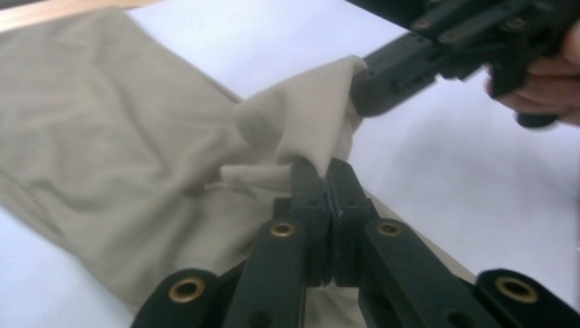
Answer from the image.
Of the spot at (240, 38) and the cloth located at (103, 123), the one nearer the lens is the cloth located at (103, 123).
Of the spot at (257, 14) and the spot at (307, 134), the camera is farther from the spot at (257, 14).
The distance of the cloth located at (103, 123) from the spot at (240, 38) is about 18.0 cm.
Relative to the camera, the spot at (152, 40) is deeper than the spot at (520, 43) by 17.7 cm.
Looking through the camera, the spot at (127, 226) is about 18.1 cm away.
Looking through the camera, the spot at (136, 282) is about 16.4 cm away.
